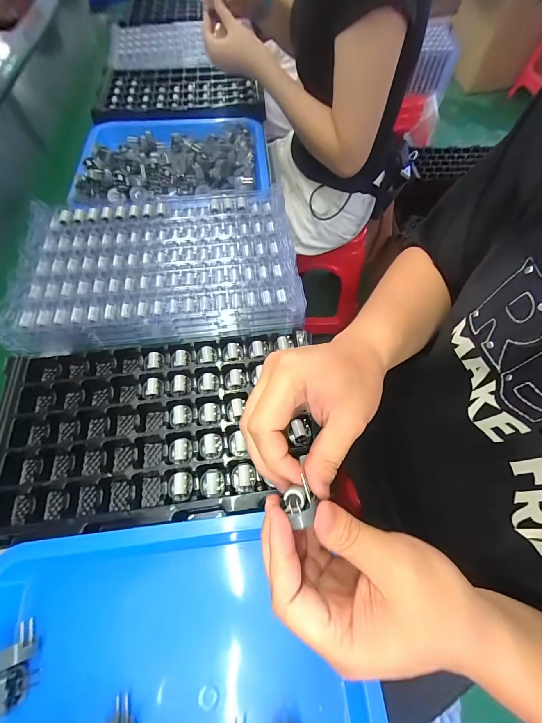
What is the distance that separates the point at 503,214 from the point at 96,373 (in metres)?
0.44

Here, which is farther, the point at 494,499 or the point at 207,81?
the point at 207,81

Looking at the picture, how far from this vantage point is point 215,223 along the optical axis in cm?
45.4

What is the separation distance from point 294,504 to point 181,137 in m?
0.63

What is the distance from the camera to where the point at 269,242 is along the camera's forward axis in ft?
1.44

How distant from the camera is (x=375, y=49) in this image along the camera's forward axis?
47.1 centimetres

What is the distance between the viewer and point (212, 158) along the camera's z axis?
518 mm

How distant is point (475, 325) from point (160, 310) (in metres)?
0.33

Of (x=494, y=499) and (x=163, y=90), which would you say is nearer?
(x=494, y=499)

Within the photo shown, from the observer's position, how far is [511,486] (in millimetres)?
239

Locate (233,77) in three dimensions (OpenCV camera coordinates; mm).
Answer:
(-84, -632, 683)

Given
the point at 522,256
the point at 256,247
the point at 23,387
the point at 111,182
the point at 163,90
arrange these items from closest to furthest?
the point at 522,256 → the point at 23,387 → the point at 256,247 → the point at 111,182 → the point at 163,90

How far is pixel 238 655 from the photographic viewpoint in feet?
0.98

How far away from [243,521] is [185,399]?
5.68 inches

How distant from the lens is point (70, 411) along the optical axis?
0.34 m

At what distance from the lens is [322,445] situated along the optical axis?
0.673 ft

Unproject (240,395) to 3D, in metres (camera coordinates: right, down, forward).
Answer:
(-0.035, 0.040, 0.361)

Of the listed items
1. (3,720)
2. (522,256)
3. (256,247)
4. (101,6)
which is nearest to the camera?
(522,256)

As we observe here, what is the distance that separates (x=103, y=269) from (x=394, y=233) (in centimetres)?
93.7

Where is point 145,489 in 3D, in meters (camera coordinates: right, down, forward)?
(-0.135, 0.138, 0.332)

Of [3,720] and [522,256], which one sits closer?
[522,256]

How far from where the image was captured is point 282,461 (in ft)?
0.63

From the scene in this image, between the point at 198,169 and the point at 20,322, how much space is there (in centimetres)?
35.6
